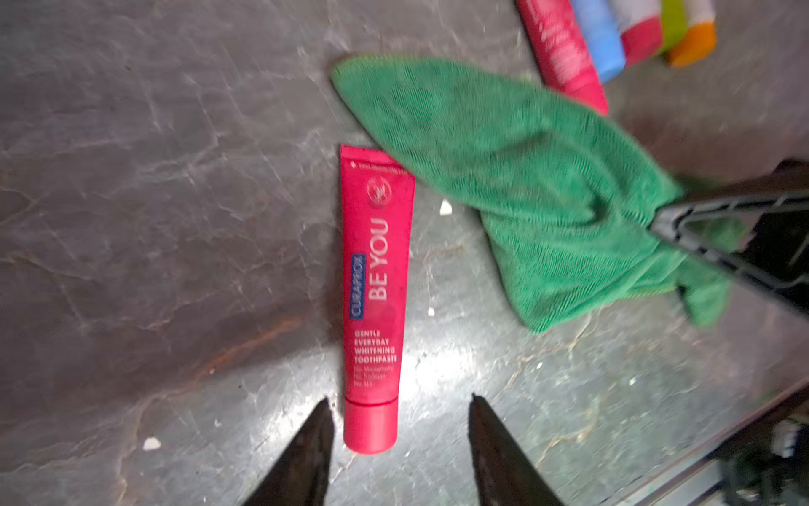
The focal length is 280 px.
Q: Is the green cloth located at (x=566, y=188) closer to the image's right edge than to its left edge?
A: Yes
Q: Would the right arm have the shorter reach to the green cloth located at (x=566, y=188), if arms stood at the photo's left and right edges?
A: Yes
